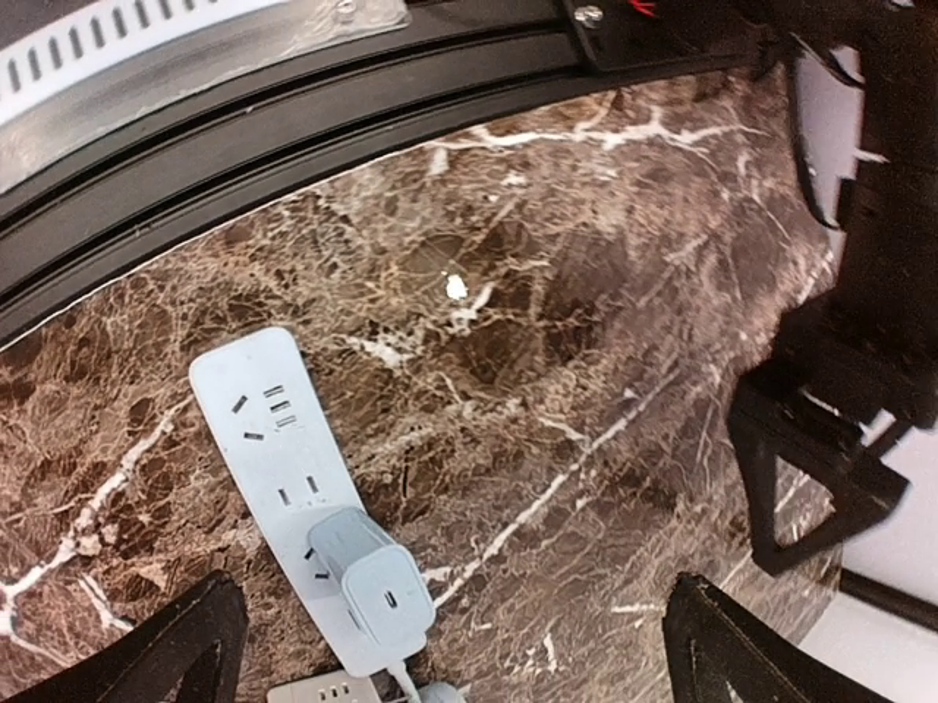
To nudge the white power strip near column 252, row 387 with the gripper, which way should the gripper head, right or left, from the camera's view?

left

As the wrist camera sees it, which direction, left or right, brings the gripper toward contact with the white power strip near column 252, row 387?

left

